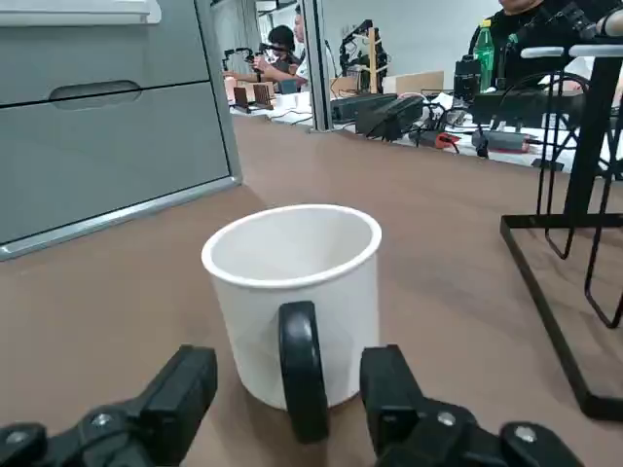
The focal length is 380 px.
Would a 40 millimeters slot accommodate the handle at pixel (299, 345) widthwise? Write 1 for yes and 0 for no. 1
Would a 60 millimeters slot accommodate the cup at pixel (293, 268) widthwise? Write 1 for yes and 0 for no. 0
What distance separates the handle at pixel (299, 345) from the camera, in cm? The distance between the lens and the handle at pixel (299, 345) is 14.9 centimeters.
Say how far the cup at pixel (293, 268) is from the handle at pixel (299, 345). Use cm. The cup at pixel (293, 268) and the handle at pixel (299, 345) are 10.9 centimeters apart.
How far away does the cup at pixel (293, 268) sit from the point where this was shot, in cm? From where the picture was taken, the cup at pixel (293, 268) is about 25.6 centimeters away.
